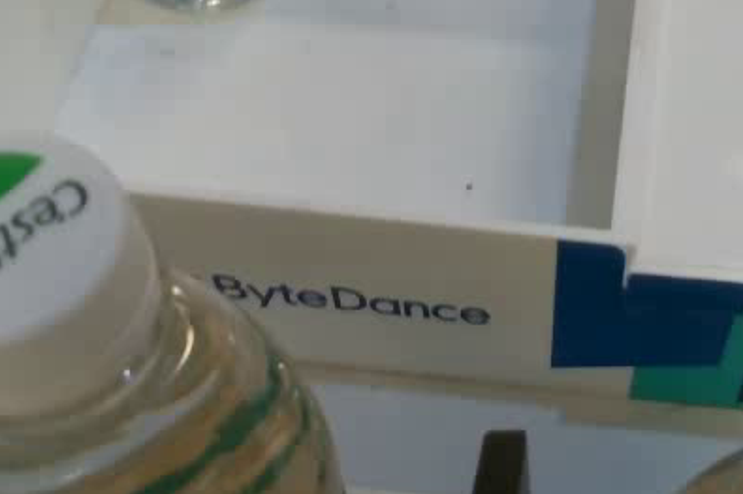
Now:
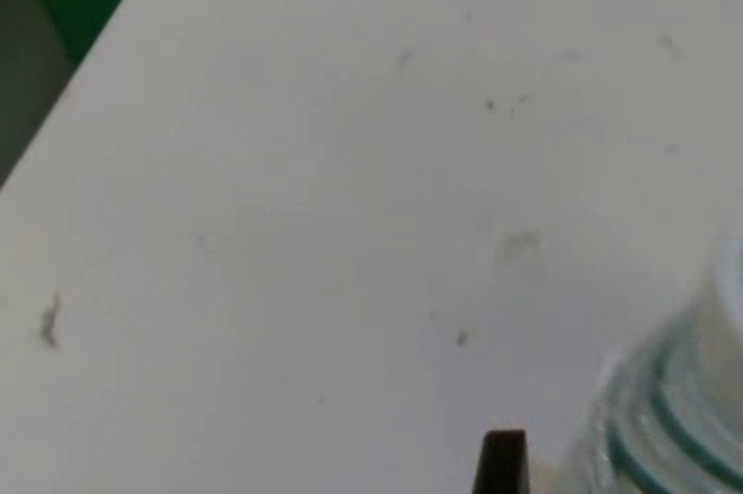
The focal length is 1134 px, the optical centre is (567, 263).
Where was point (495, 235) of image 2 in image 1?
out of view
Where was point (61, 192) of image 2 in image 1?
out of view
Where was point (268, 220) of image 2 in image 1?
out of view
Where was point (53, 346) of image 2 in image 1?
out of view
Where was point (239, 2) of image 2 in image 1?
out of view
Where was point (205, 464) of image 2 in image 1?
out of view
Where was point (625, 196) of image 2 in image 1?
out of view
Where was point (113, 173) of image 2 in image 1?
out of view
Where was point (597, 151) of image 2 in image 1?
out of view
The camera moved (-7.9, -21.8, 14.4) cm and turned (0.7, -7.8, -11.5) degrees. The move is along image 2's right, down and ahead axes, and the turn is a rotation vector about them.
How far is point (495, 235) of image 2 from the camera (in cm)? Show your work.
In image 1: out of view, so can't triangulate
Depth: about 37.3 cm
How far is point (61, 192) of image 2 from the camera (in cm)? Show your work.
In image 1: out of view, so can't triangulate
Depth: about 37.8 cm
